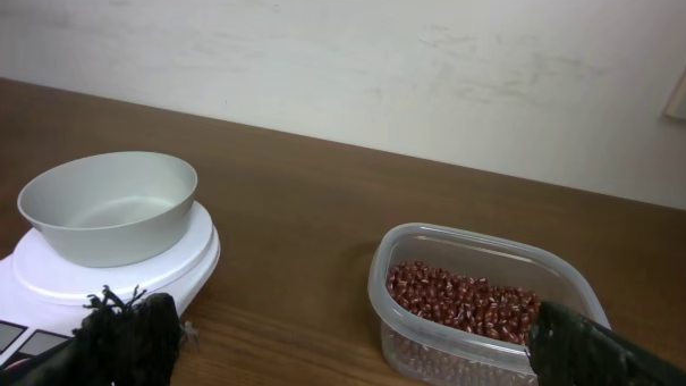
From the hand's current position, the scale seen at (49,284) is to the left.
Measured sideways from the fingers, the position of the bowl seen at (107,204) is 23 centimetres left.
Along where the gripper points, the separation between its tips and the bowl seen at (107,204) is 22 centimetres.
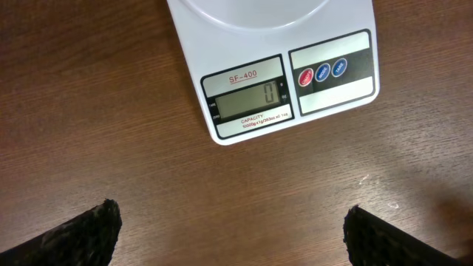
From the hand's current position, the scale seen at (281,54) is to the right.
Along where the gripper points, the separation between its tips and the scale is 13 centimetres.
